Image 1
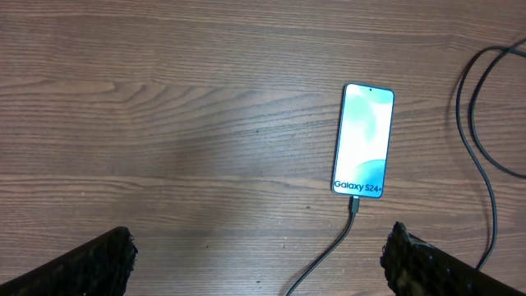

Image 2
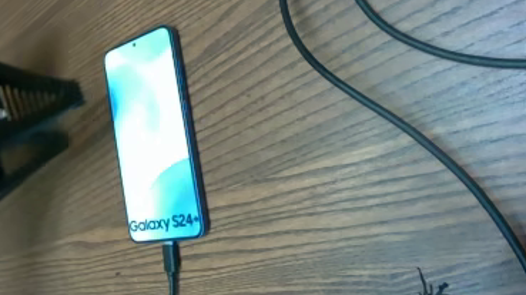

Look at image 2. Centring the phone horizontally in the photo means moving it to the right.
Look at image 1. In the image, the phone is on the right.
